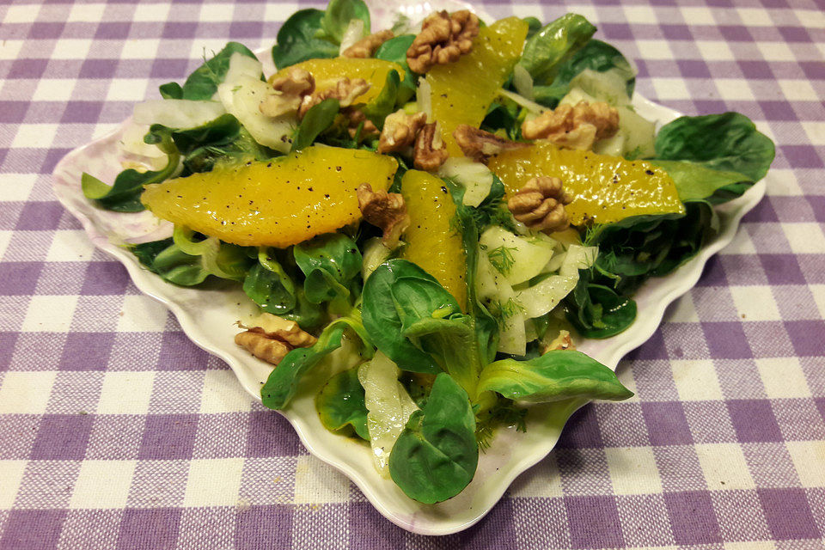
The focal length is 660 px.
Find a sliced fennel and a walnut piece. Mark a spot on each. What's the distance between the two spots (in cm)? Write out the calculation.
Sliced fennel: pixel (384, 407), depth ≈ 15.7 cm
Walnut piece: pixel (574, 125), depth ≈ 19.0 cm
Difference in the image plane ≈ 9.2 cm
Depth difference = 19.0 - 15.7 = 3.3 cm
Distance = √(difference in the image plane² + depth difference²) = √(9.2² + 3.3²) = 9.8 cm
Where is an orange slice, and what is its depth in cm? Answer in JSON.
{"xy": [273, 197], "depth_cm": 16.8}
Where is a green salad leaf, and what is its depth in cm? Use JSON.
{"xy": [553, 379], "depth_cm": 14.9}
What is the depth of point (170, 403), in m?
0.18
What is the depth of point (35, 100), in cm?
25.1
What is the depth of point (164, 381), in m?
0.18
